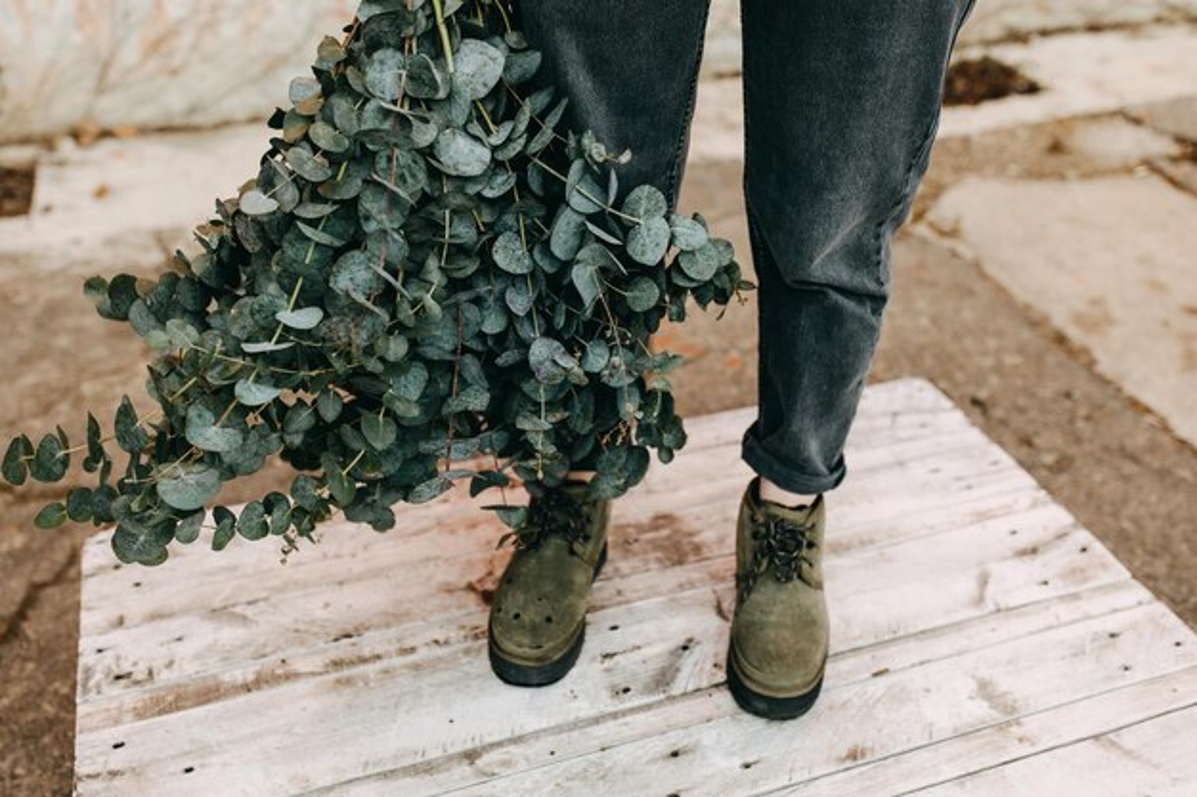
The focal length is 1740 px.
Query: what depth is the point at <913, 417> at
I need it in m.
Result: It's about 2.315m away.
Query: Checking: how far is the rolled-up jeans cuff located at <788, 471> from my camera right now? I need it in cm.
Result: Maybe 185.8cm.
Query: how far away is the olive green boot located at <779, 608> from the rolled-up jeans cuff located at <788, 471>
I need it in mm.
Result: They're about 151mm apart.
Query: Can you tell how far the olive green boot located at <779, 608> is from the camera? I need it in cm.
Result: Depth: 187.8cm.
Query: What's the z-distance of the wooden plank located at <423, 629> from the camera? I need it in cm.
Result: Its depth is about 194.4cm.
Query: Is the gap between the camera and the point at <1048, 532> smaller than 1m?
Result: no
